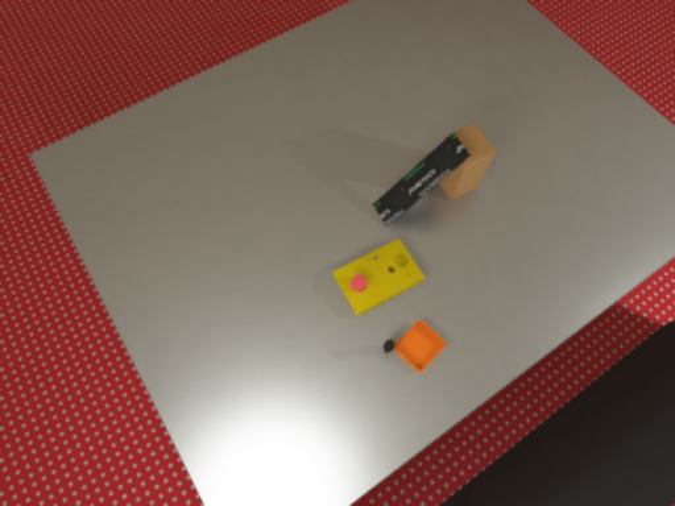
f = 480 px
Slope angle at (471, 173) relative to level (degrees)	90 deg
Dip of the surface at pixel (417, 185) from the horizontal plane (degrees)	41 deg
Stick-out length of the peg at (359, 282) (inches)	0.6 inches
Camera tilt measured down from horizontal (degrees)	66 deg
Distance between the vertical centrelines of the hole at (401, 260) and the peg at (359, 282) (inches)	4.3 inches
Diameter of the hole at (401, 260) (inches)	1.2 inches
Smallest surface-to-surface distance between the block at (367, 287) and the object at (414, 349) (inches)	2.8 inches
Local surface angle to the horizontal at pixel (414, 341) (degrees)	1 deg
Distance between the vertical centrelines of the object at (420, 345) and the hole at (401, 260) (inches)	7.3 inches
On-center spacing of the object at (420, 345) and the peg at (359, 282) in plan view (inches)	6.9 inches
